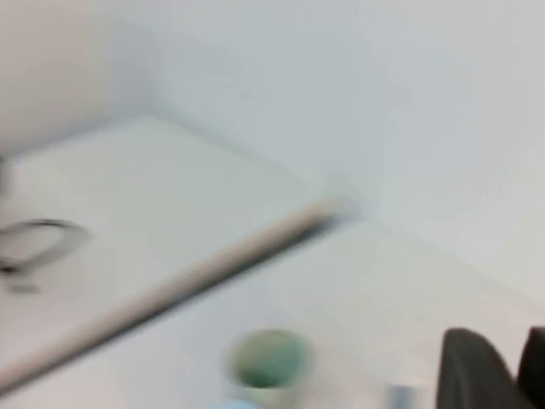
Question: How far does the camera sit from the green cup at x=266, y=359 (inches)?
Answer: Roughly 22.8 inches.

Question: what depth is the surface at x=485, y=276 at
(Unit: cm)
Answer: It's about 72.6 centimeters away.

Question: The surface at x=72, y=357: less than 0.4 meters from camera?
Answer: no

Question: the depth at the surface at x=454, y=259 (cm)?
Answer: Depth: 75.6 centimeters.

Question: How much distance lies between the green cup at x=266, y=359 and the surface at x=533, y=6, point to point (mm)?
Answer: About 424 millimeters, straight-line.

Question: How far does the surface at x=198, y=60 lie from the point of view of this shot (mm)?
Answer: The camera is 1093 millimeters from the surface at x=198, y=60.

